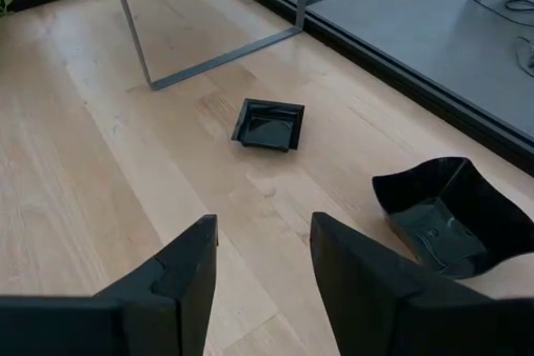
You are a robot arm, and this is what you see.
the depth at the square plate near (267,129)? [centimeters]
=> Roughly 33.9cm
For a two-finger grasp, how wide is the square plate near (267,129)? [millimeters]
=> Roughly 62mm
